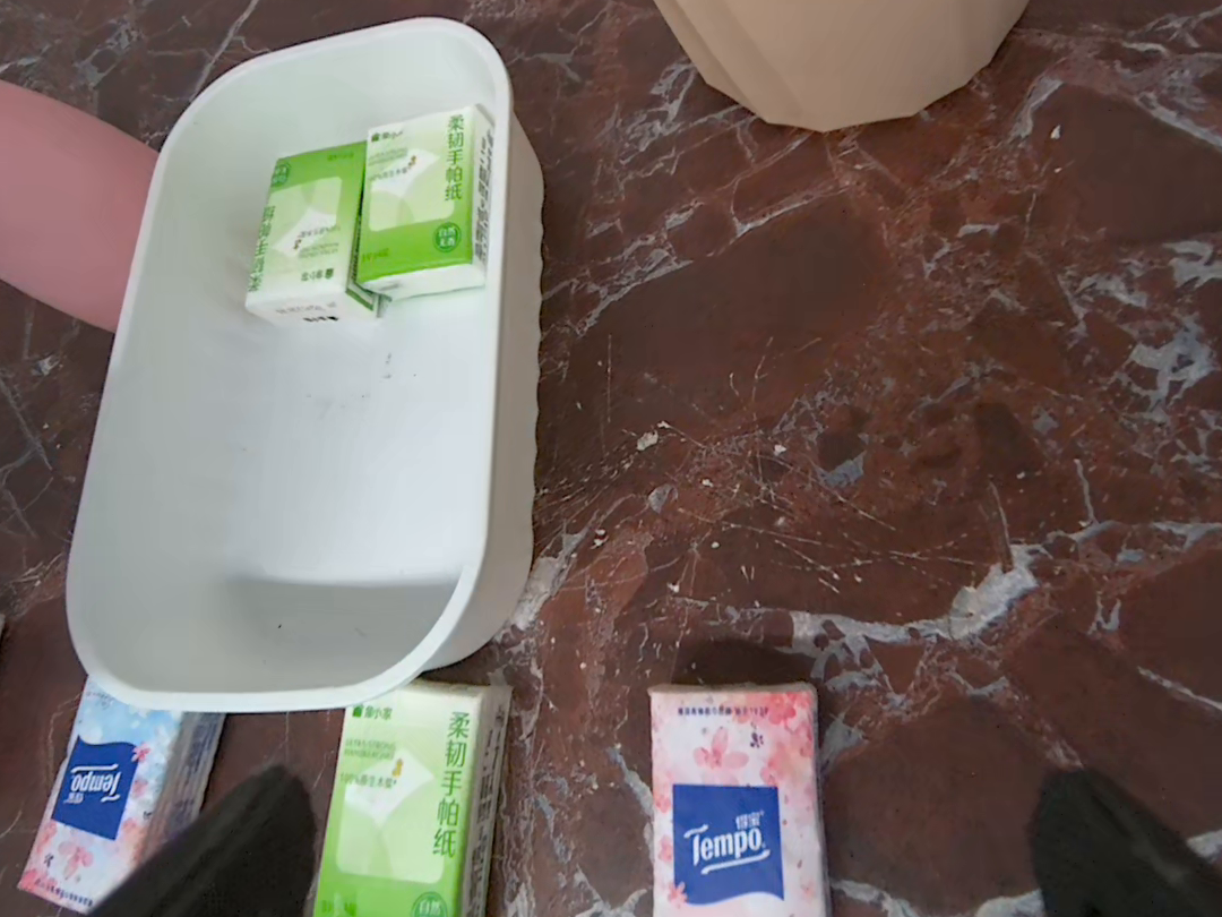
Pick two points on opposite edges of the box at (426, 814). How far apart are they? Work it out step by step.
Physical size ≈ 5.5 cm
Edge pixels: (333, 800), (493, 825)
Size in pixels = √((493 - 333)² + (825 - 800)²) = 162 px
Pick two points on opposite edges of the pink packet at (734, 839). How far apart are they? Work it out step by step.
Physical size ≈ 5.1 cm
Edge pixels: (653, 841), (821, 837)
Size in pixels = √((821 - 653)² + (841 - 837)²) = 168 px
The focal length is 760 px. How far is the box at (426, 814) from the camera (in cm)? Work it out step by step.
Depth = focal length × physical size / size in pixels = 760 × 5.5 / 162 = 25.8 cm
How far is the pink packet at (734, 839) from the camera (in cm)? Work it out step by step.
Depth = focal length × physical size / size in pixels = 760 × 5.1 / 168 = 23.1 cm
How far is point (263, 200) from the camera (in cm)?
36.5
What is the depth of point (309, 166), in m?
0.350
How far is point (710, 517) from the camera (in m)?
0.288
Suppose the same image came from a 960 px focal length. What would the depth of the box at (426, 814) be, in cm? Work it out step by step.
Depth = focal length × physical size / size in pixels = 960 × 5.5 / 162 = 32.6 cm
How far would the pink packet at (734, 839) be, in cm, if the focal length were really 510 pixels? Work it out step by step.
Depth = focal length × physical size / size in pixels = 510 × 5.1 / 168 = 15.5 cm
